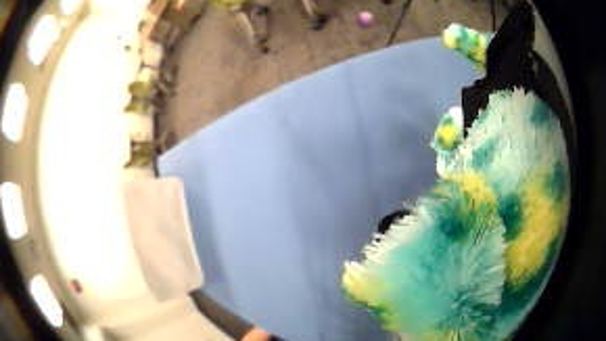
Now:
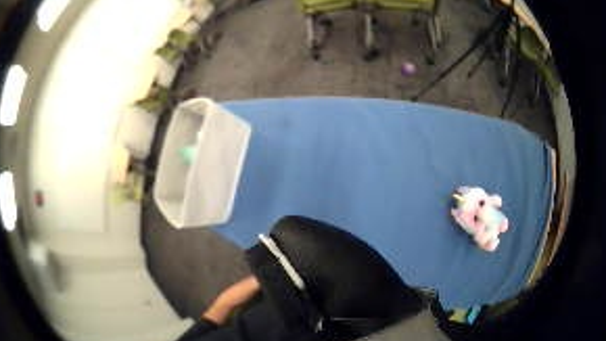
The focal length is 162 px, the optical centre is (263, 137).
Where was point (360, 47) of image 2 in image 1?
[305, 19]
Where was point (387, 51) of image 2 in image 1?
[335, 10]
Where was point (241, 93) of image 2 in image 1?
[210, 117]
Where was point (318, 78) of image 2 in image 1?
[275, 70]
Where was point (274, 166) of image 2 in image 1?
[206, 232]
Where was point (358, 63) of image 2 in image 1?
[310, 38]
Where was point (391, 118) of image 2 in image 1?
[326, 125]
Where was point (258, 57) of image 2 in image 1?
[213, 76]
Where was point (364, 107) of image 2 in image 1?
[275, 123]
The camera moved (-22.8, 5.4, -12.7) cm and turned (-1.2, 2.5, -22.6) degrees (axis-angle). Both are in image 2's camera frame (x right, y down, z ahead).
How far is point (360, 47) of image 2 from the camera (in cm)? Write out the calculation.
Match in image 1: (305, 19)
Lens distortion: too large to triangulate
Estimated depth ~ 104.2 cm
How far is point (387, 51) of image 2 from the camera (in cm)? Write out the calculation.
Match in image 1: (335, 10)
Lens distortion: too large to triangulate
Estimated depth ~ 91.4 cm
